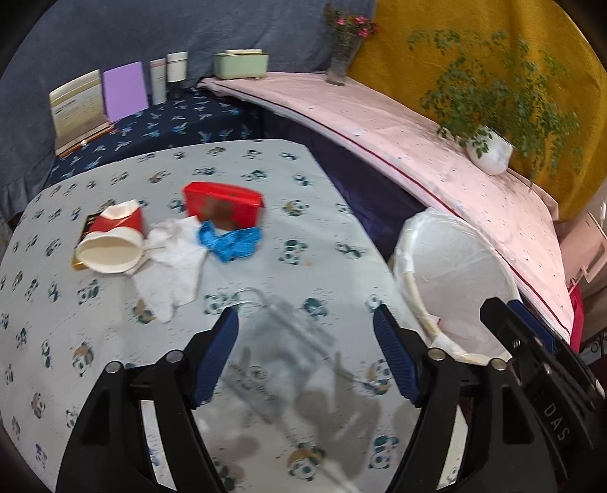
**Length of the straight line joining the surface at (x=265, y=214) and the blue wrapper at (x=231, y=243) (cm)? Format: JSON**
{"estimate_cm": 7.9}

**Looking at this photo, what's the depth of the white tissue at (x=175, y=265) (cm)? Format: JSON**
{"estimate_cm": 20.7}

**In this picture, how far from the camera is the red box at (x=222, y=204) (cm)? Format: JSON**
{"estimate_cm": 23.4}

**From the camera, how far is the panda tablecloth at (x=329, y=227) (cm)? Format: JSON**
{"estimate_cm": 29.8}

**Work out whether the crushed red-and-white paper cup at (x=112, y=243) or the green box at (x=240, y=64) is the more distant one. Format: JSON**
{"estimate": "green box"}

